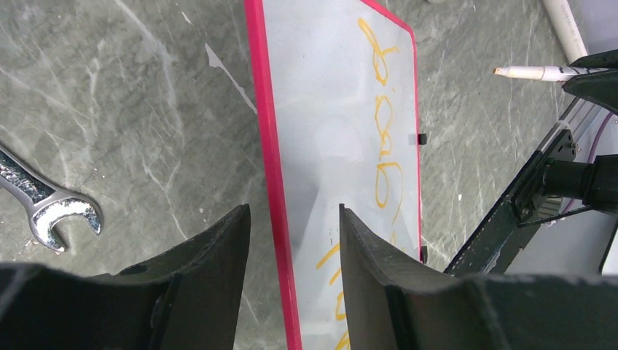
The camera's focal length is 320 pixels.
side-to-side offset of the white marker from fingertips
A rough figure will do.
The left/right displacement of the white marker relative to the tool tip is 7 in right.

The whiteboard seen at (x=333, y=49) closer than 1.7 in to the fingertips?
Nope

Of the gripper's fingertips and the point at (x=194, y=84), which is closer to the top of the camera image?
The point at (x=194, y=84) is closer to the top edge than the gripper's fingertips.

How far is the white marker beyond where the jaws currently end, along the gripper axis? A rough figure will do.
The remaining forward travel before the fingers are even with the white marker is 4 in.

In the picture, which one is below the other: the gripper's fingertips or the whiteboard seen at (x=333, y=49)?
In the picture, the gripper's fingertips are below the whiteboard seen at (x=333, y=49).

